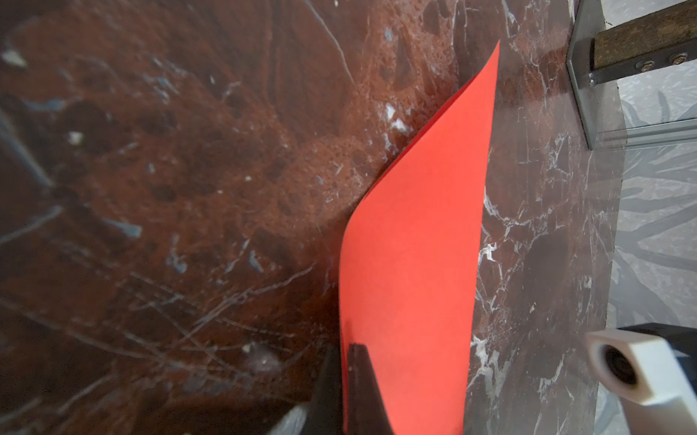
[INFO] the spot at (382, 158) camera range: 11.0 centimetres.
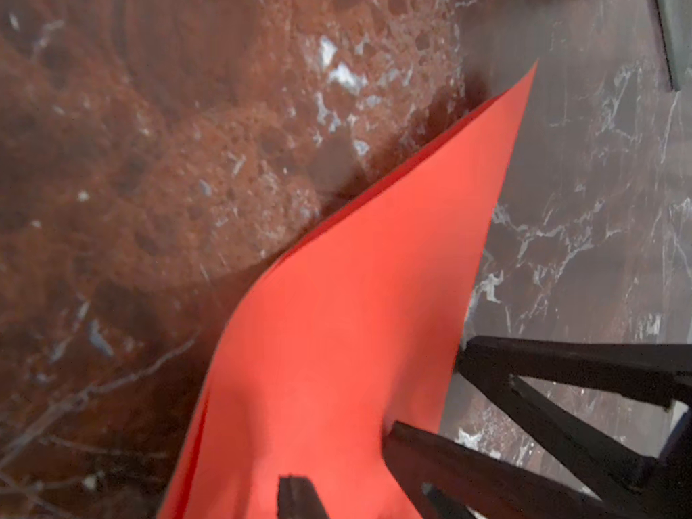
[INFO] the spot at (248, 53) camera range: 9.3 centimetres.
